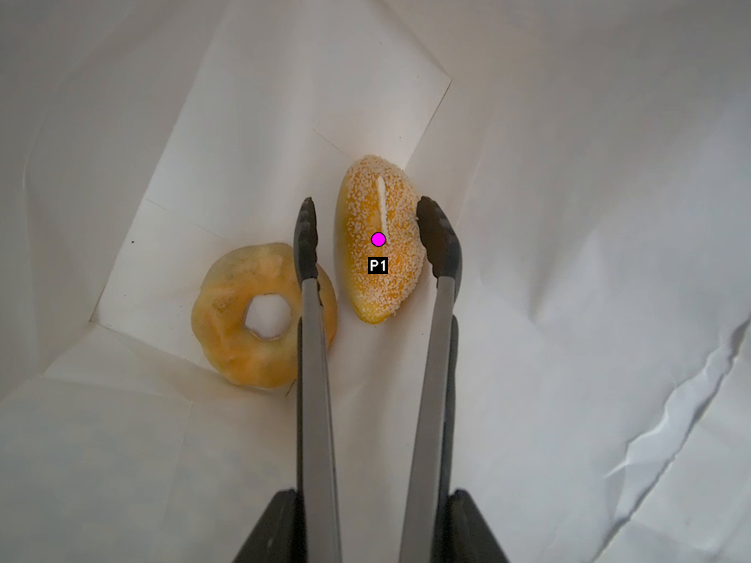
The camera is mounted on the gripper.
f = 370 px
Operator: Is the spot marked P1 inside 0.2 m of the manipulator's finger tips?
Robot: yes
